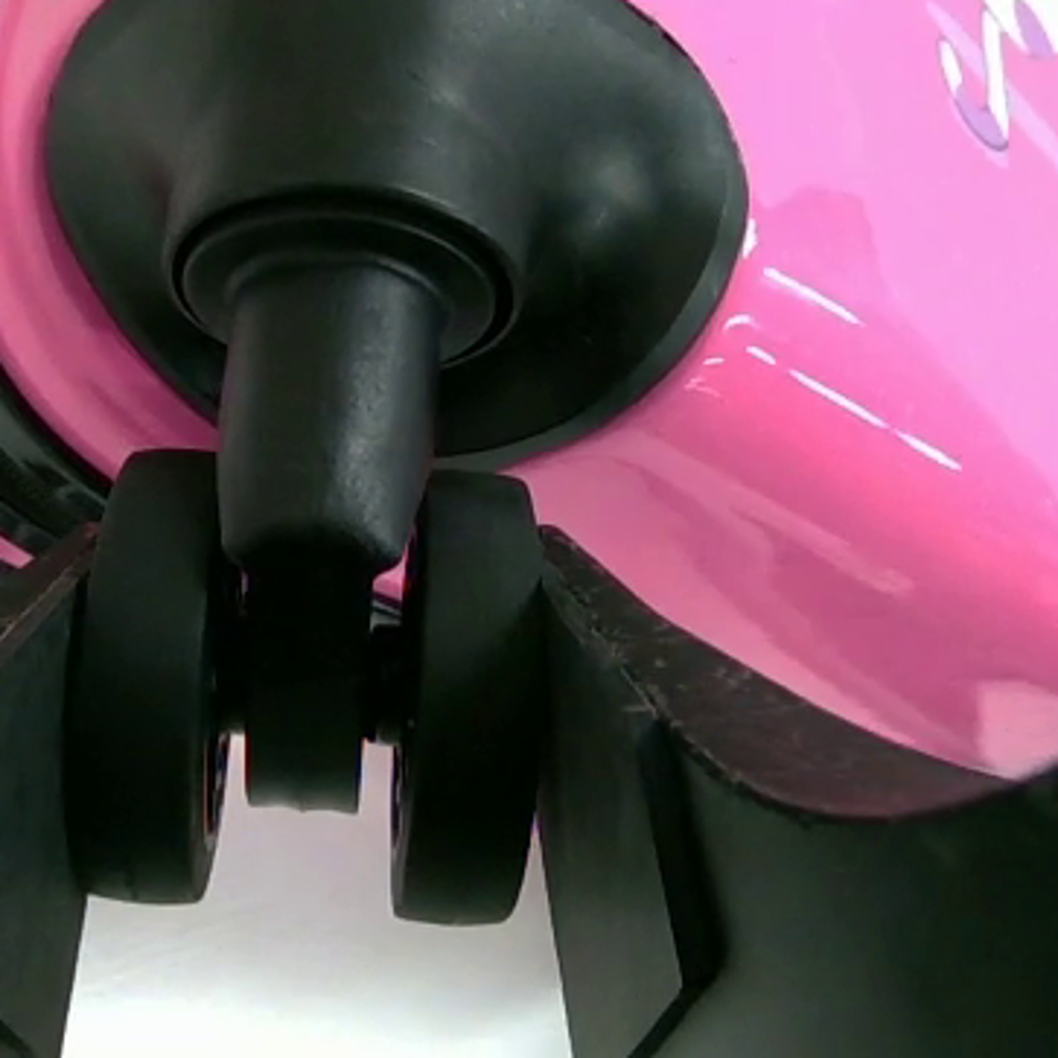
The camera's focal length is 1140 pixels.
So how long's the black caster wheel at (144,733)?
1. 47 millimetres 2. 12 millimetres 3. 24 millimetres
1
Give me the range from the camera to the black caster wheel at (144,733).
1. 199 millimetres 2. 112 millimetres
2
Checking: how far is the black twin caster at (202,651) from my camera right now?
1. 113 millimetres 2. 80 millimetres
1
